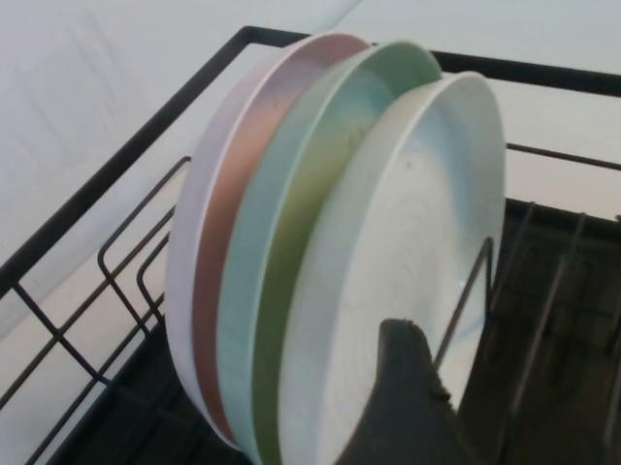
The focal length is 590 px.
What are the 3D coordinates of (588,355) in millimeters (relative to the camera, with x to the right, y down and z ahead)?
(141, 60, 305)

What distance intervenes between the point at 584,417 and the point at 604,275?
88mm

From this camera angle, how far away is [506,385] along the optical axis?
30.4cm

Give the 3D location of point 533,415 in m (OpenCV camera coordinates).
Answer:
(0.107, 0.087, 0.290)

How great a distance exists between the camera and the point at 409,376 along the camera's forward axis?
9.4cm

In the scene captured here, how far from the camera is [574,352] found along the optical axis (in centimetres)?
30.8

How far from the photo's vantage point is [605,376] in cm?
29.4

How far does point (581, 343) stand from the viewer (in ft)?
1.02

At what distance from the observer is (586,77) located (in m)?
0.33

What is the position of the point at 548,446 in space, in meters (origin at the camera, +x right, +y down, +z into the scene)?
(0.110, 0.097, 0.278)

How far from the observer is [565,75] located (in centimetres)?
33.9

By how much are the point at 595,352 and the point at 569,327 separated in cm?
1.9

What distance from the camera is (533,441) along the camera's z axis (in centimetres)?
28.2

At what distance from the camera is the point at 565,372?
0.30 meters
